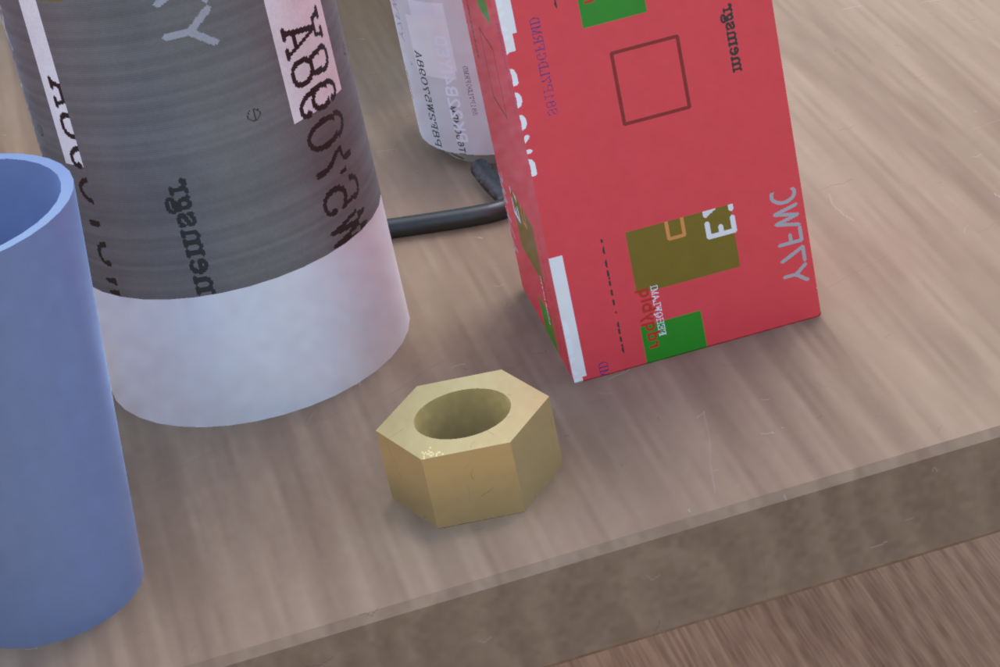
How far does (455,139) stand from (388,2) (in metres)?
0.169

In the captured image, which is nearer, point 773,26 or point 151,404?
point 773,26

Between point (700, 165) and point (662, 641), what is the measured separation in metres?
1.236

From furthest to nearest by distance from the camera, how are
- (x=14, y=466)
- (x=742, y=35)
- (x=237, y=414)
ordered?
1. (x=237, y=414)
2. (x=742, y=35)
3. (x=14, y=466)

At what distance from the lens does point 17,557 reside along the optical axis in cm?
65.5

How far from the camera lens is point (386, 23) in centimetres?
100.4

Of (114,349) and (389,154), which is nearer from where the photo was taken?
(114,349)

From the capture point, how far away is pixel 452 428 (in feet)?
2.310

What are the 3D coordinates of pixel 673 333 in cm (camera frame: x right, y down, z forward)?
(4.6, 0.0, 73.3)

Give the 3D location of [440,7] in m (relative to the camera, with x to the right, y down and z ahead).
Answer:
(-0.018, -0.100, 0.845)

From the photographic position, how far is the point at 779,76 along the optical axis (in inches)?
27.88

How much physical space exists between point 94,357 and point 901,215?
0.828 ft

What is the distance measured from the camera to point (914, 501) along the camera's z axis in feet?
2.215

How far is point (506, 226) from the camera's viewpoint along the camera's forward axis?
2.723 ft

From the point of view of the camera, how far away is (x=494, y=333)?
0.770 m

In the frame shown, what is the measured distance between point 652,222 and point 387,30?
0.992 ft

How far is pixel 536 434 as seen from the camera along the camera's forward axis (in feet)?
2.242
